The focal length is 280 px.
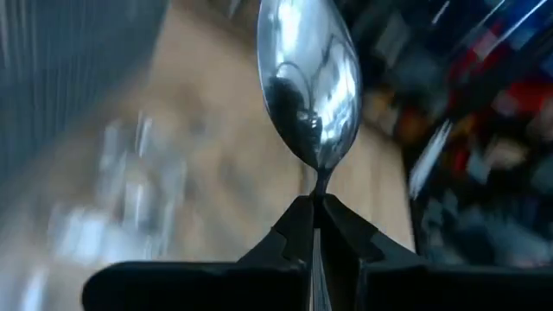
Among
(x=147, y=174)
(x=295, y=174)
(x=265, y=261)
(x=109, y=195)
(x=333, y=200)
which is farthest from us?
(x=295, y=174)

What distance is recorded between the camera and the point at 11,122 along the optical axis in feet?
0.681

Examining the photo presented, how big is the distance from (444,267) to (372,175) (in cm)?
55.7

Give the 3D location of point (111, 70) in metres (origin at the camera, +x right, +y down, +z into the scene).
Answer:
(-0.179, -0.094, 0.295)

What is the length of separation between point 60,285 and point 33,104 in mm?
142

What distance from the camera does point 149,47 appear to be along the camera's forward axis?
1.098ft

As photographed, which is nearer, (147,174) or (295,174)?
(147,174)

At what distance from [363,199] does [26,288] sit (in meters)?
0.441

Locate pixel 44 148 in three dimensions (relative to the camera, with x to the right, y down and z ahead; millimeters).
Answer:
(-219, -10, 259)

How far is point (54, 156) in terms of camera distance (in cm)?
27.0

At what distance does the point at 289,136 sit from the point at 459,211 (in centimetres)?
80.5

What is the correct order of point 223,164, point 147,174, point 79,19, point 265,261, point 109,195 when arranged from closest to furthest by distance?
point 265,261, point 79,19, point 109,195, point 147,174, point 223,164

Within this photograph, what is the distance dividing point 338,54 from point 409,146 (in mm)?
641

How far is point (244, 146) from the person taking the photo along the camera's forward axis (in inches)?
16.77

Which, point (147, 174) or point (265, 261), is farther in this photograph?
point (147, 174)

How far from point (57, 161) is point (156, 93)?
0.563 ft

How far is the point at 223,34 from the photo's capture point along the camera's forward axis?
0.655 m

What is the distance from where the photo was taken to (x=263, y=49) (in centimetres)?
10.2

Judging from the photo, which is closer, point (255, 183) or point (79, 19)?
point (79, 19)

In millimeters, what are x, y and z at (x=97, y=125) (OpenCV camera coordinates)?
(-208, -38, 317)

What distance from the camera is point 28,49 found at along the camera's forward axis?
0.628 ft

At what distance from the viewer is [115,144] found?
312mm

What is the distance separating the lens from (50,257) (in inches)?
8.55
